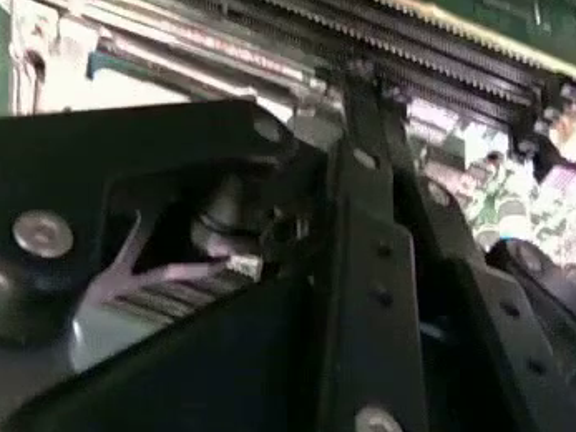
How far does the camera sit from the point at (508, 230)? [m]
Answer:
0.167
Could you estimate how far the point at (146, 246) is from the camera? [m]
Answer:
0.102
In this picture, how far from the camera is the point at (284, 113)? [m]
Answer:
0.156
